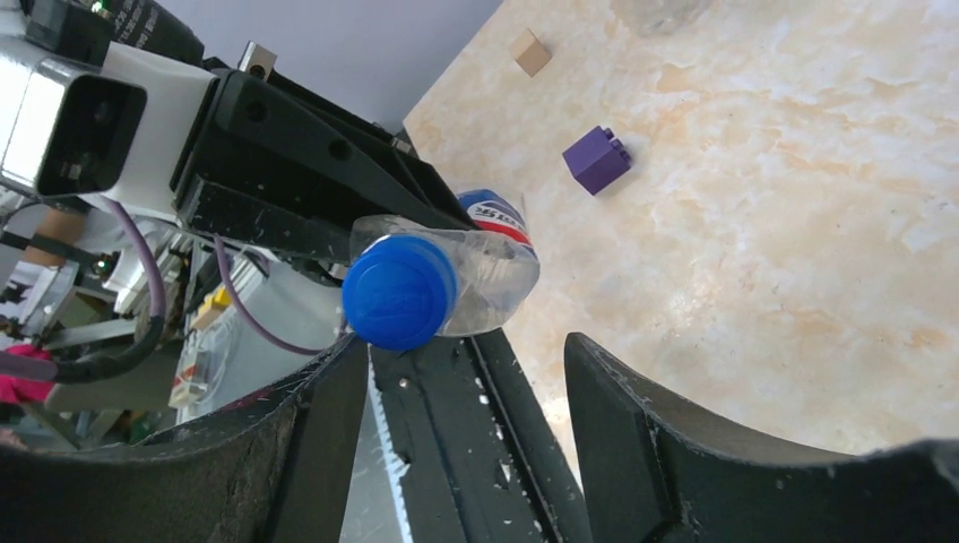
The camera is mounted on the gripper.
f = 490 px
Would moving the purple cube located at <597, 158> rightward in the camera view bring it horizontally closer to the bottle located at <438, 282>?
No
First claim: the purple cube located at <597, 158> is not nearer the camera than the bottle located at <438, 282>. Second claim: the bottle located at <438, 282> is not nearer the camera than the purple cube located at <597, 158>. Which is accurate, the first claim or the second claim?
The first claim
